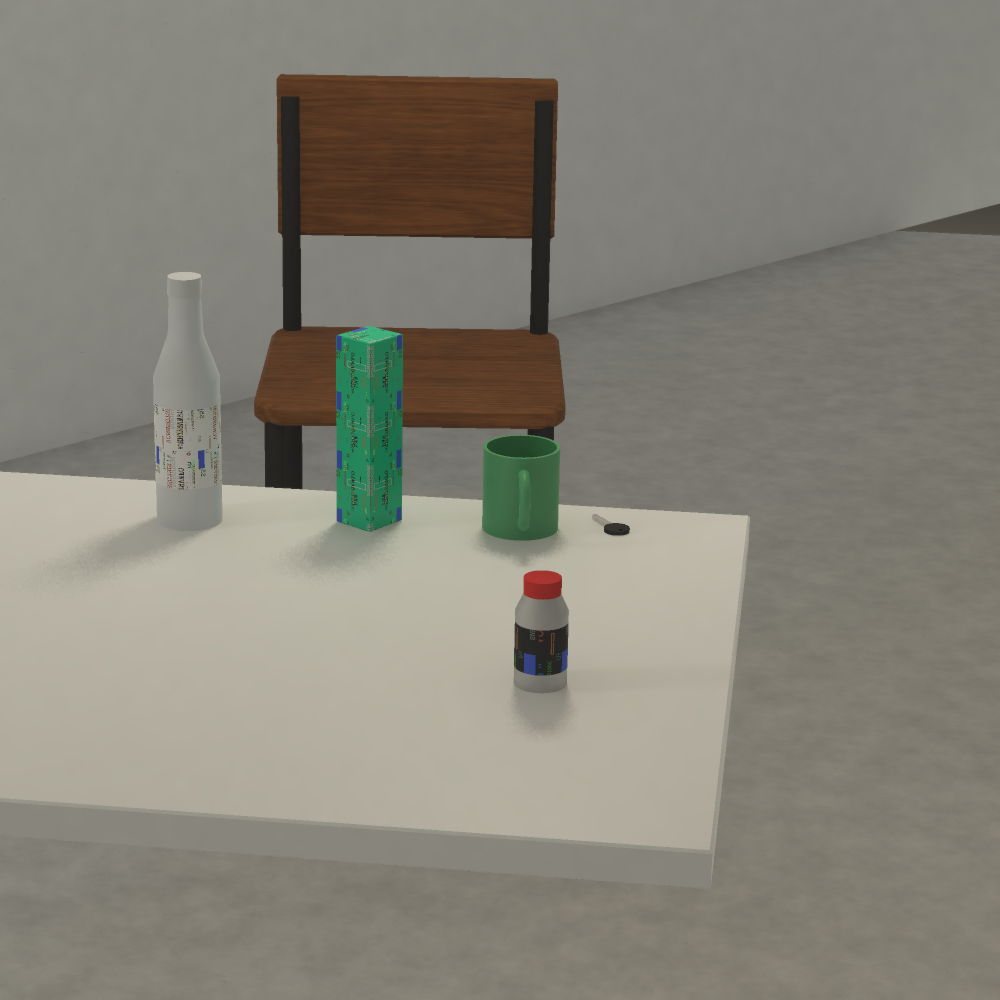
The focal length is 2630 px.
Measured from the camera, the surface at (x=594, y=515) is 8.0 ft away.
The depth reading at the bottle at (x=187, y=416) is 7.7 ft.
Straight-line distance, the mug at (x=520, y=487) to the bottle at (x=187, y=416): 1.0 ft.
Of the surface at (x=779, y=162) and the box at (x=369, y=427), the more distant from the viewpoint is the surface at (x=779, y=162).
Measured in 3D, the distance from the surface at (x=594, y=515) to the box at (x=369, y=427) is 0.8 ft.
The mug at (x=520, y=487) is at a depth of 7.7 ft.
